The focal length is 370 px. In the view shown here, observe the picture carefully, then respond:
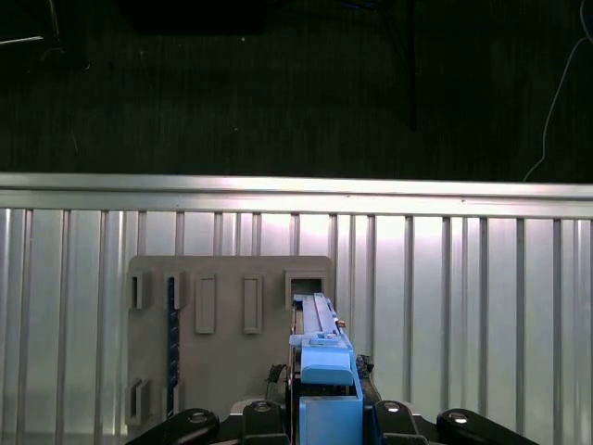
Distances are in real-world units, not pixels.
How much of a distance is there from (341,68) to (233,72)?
35.8 cm

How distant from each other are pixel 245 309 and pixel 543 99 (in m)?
1.33

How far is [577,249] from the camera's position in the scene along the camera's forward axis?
0.38 meters

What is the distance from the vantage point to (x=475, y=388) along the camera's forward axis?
37.7cm

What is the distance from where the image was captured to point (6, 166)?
1.19m

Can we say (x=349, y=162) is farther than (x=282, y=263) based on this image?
Yes

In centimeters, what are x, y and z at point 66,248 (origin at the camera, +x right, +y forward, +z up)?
(-23.8, 37.6, -2.3)

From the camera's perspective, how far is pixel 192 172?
118.8cm

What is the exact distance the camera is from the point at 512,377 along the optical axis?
377 millimetres

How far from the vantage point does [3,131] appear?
3.898 ft

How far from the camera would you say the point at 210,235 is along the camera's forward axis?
1.241 ft

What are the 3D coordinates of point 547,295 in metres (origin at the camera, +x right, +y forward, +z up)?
(0.263, 0.381, -0.072)

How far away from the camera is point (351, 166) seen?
3.917 feet

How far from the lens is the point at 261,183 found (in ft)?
1.25

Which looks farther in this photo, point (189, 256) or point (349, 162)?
point (349, 162)

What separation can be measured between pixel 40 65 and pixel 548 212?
57.76 inches

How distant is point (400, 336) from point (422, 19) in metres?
1.21

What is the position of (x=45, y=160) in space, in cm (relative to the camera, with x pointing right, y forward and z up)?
(-82.1, 118.7, 21.6)

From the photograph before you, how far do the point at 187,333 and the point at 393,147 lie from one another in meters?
1.00

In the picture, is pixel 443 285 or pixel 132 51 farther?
pixel 132 51

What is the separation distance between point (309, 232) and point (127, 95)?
3.555 feet
